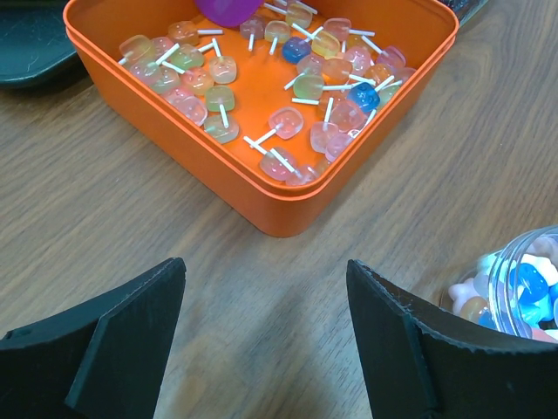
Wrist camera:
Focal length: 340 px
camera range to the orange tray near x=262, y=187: 157 millimeters
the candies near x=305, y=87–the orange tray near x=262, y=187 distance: 127 millimeters
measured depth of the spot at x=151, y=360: 110 millimeters
